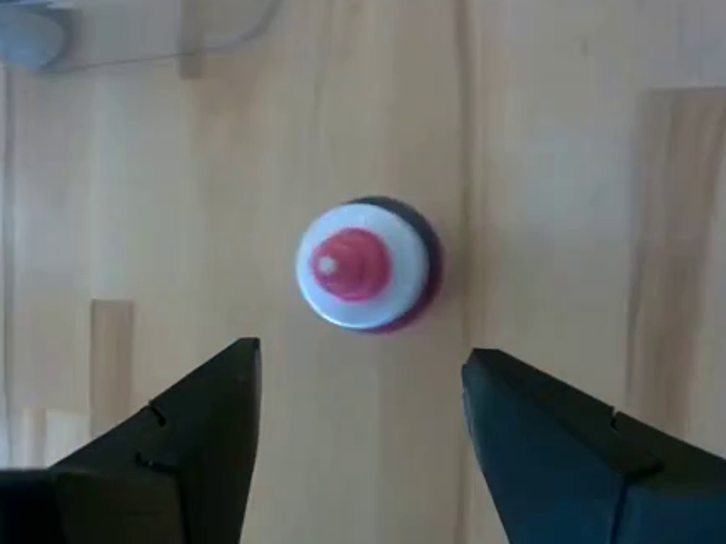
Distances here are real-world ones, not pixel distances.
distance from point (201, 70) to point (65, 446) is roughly 7.1 inches
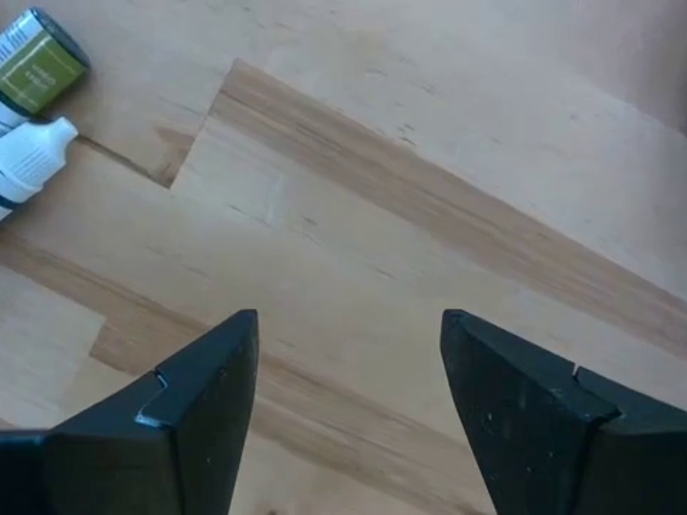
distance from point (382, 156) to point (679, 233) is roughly 3.8 inches
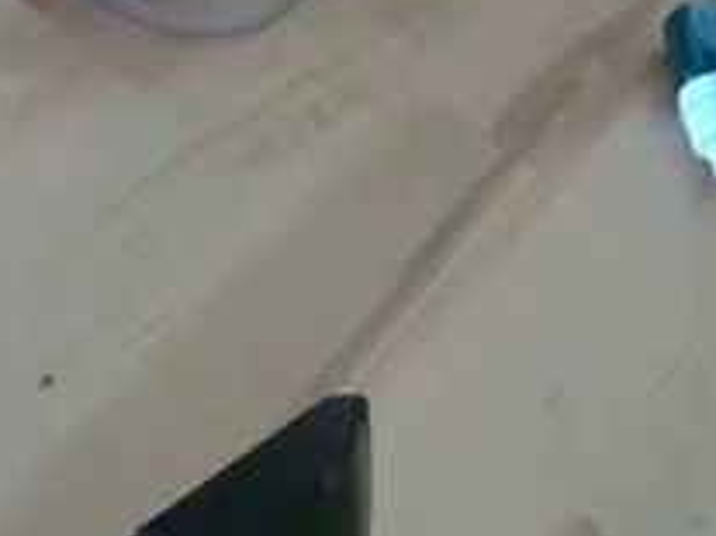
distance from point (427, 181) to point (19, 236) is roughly 3.5 inches
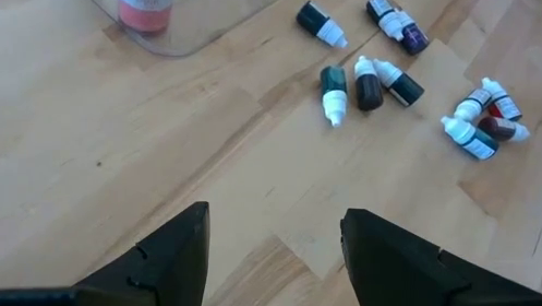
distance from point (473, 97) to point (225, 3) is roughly 9.0 inches
